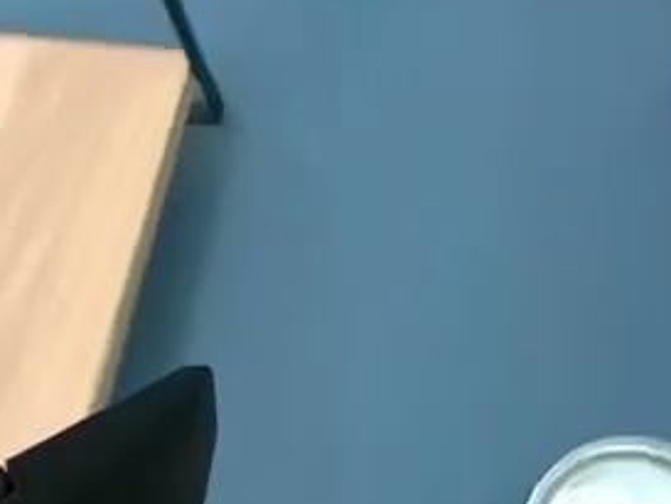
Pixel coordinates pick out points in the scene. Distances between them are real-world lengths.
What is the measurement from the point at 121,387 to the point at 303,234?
3.86 inches

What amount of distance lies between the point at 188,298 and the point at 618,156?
0.198m

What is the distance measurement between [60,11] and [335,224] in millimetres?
188

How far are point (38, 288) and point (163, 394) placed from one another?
0.742 feet

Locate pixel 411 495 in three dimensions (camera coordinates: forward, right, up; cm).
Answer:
(29.9, 2.9, -9.2)

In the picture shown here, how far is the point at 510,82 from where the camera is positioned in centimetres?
37.0

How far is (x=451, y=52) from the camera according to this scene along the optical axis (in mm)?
380

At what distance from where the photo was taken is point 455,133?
36.2 cm

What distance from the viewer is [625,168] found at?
13.61 inches

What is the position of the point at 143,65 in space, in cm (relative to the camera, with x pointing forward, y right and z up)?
(34.0, -7.9, 7.8)

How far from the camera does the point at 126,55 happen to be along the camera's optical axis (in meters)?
0.343

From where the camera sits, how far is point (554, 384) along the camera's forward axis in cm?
31.0

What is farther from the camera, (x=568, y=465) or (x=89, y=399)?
(x=89, y=399)

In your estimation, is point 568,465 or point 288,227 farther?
point 288,227

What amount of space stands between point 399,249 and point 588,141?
0.328ft

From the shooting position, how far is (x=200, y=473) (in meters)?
0.100

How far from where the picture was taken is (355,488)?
0.994 ft

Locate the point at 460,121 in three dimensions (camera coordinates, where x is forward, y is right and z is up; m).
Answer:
(0.364, 0.058, 0.060)

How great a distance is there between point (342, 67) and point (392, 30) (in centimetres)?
3.2

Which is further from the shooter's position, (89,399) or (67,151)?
(67,151)

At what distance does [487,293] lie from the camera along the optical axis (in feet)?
1.080

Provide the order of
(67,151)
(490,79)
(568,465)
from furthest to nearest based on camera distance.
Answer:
(490,79) → (67,151) → (568,465)

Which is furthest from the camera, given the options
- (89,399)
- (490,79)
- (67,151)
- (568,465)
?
(490,79)
